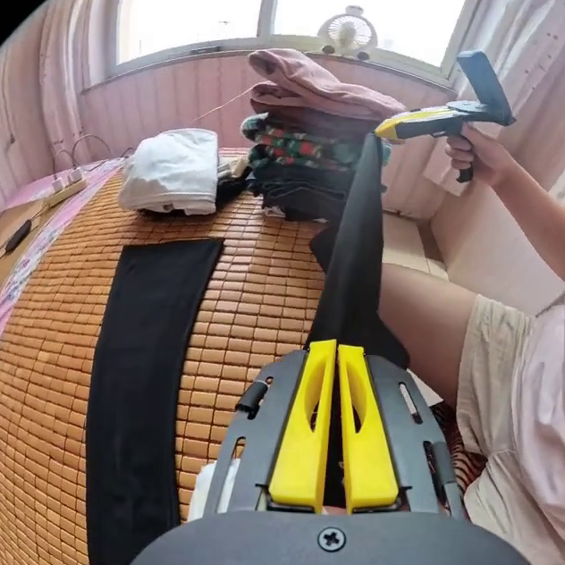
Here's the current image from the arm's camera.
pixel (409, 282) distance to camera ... 400 millimeters.
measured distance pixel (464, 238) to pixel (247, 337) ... 1306 millimeters.
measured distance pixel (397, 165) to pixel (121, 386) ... 1632 millimeters.
